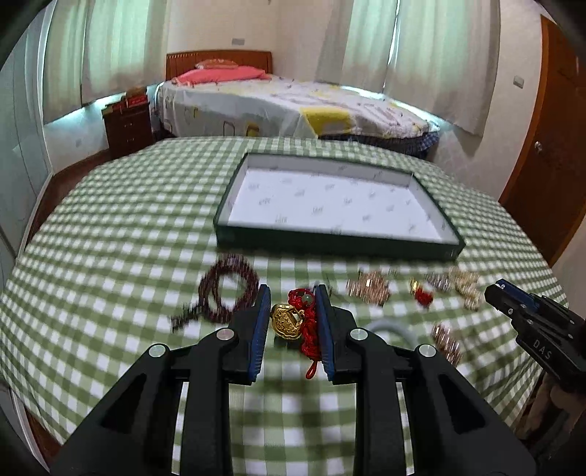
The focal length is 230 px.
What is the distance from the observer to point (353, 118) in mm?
706

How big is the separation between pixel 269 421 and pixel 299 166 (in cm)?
38.0

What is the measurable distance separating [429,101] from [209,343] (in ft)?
6.192

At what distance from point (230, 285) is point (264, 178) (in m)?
0.219

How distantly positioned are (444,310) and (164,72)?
257.2 centimetres

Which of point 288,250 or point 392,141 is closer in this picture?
point 288,250

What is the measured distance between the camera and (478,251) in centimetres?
29.5

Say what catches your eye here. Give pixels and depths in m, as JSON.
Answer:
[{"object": "woven green-and-white checked cloth", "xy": [109, 238], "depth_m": 0.234}, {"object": "glossy gold-coloured metal pendant", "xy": [284, 316], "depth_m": 0.120}]

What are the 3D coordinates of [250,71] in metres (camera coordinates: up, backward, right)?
(1.642, -1.794, -0.428)

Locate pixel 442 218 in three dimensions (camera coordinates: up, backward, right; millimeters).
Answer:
(28, -306, 240)

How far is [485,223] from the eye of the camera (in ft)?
1.228

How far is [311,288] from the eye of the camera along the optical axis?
0.726 feet

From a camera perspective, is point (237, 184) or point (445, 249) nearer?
point (445, 249)

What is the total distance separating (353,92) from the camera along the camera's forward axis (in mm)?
1550

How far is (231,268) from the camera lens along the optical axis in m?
0.223

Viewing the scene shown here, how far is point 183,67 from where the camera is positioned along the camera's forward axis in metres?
1.645

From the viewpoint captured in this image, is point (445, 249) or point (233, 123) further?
point (233, 123)

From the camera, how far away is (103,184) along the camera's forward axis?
334 millimetres
